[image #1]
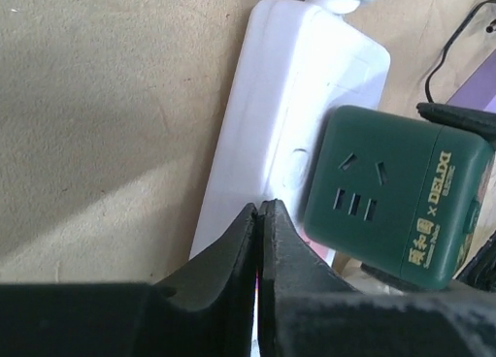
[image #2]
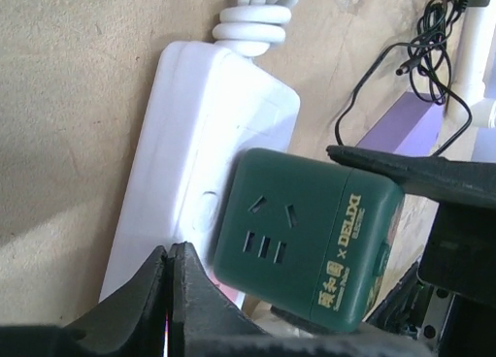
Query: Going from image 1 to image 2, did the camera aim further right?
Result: Yes.
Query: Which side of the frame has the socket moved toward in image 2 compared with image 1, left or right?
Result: Left.
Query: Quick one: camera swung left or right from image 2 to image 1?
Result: Left.
